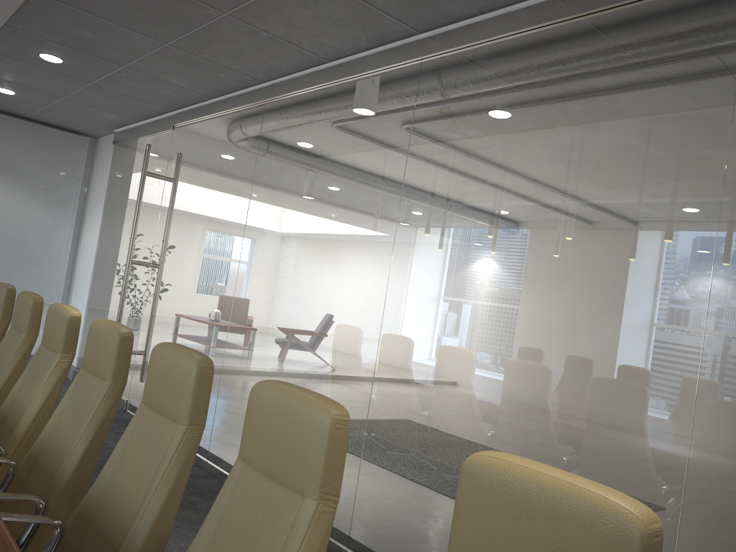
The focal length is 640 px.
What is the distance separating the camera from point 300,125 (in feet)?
17.4

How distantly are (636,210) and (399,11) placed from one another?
1972mm

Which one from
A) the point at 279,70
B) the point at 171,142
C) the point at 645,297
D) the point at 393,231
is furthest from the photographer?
the point at 171,142

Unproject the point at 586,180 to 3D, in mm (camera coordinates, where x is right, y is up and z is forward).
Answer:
(1099, 482, 3200)

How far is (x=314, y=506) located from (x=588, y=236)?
209 cm

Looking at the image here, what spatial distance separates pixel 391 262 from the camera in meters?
4.20

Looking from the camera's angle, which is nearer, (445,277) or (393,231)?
(445,277)

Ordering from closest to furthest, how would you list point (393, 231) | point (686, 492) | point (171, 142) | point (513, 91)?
point (686, 492)
point (513, 91)
point (393, 231)
point (171, 142)

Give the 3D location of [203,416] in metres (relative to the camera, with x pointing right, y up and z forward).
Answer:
(-0.60, -0.51, 2.30)

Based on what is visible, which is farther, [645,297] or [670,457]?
[645,297]

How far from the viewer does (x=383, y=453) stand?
4.00 m

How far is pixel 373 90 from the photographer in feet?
15.1

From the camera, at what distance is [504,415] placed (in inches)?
133

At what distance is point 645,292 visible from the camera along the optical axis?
2894mm

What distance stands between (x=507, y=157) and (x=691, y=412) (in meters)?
1.65

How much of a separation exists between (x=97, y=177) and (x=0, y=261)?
174cm

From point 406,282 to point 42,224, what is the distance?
6.99m

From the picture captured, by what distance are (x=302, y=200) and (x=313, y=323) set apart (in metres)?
1.02

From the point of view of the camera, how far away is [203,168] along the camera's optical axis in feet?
21.5

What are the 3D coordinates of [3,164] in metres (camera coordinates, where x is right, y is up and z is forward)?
(-4.96, 1.52, 8.67)

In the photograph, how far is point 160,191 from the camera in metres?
7.33

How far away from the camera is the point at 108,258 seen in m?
8.32

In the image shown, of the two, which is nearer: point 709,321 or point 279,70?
point 709,321
